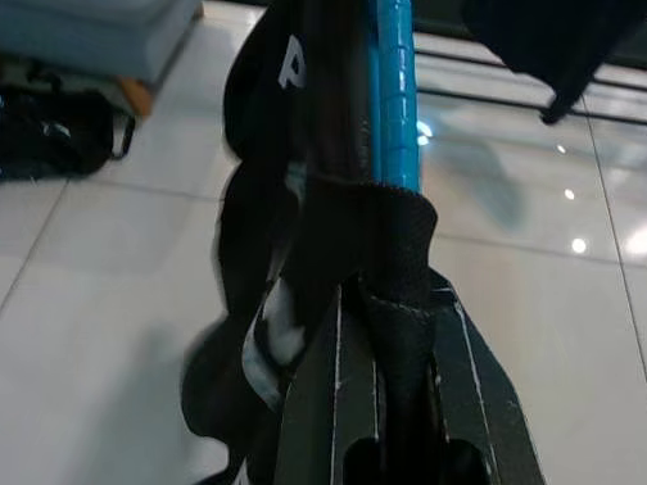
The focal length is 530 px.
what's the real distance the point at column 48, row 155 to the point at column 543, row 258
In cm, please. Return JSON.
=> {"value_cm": 94.0}
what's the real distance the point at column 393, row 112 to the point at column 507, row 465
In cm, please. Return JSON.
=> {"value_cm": 5.4}
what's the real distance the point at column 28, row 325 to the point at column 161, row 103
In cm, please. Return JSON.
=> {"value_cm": 52.0}
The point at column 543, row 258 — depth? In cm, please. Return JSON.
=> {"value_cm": 99.1}
